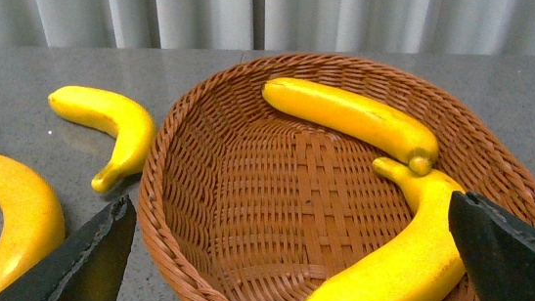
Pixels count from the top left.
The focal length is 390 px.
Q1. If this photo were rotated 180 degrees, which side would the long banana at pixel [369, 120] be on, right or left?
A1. left

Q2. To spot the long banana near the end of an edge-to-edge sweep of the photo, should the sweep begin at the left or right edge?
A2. left

